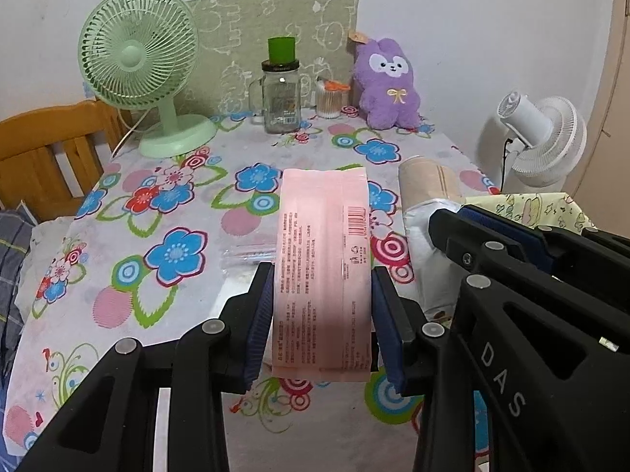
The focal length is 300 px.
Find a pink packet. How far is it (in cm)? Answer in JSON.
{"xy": [321, 329], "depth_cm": 10.5}
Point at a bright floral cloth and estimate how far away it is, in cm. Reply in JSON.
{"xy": [135, 267], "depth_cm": 29.9}
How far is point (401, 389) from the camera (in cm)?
5.9
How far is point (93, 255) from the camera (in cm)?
30.8
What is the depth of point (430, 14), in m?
0.598
